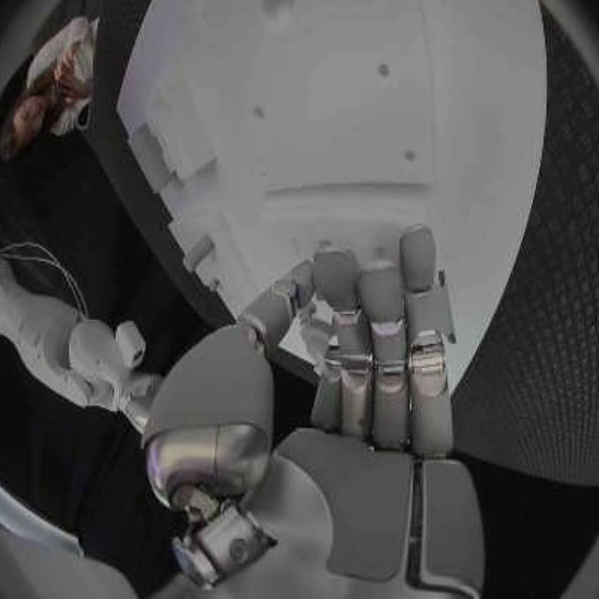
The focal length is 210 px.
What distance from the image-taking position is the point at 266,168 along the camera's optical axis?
120mm

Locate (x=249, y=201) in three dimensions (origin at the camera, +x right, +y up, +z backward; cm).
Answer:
(-4.1, 6.4, -15.9)

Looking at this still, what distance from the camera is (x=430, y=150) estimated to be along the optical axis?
6.5 centimetres

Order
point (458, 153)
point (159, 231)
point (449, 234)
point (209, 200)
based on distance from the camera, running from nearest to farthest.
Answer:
1. point (458, 153)
2. point (449, 234)
3. point (209, 200)
4. point (159, 231)

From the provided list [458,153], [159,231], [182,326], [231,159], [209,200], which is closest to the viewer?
[458,153]

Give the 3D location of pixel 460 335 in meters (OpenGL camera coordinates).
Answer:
(0.115, -0.019, -0.119)

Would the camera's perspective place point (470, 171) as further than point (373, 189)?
No

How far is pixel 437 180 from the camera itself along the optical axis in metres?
0.076

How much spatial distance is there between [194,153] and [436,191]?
0.162 metres

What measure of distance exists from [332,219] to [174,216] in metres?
0.263

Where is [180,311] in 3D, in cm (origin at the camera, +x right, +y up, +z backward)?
(-84.9, -6.0, -132.5)

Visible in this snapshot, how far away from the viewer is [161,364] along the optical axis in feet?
4.067

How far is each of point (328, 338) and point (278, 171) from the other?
13.9cm

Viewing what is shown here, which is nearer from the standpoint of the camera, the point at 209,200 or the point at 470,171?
the point at 470,171

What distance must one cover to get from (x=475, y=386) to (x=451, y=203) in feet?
0.487

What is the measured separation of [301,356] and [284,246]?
0.684ft

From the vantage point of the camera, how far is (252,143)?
0.113m

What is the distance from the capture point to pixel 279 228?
149mm

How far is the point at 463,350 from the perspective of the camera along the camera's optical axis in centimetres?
12.4

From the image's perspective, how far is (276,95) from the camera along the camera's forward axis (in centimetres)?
8.5

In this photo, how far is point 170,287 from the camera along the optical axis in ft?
4.003

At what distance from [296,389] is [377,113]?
0.921 meters
